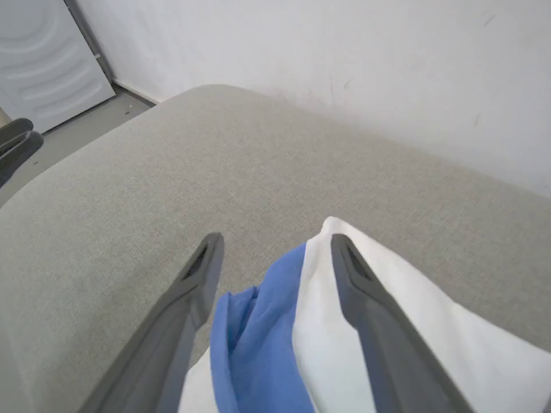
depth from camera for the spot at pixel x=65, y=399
8.4 inches
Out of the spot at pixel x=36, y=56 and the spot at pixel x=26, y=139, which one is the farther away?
the spot at pixel x=36, y=56
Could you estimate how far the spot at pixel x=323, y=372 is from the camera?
7.7 inches
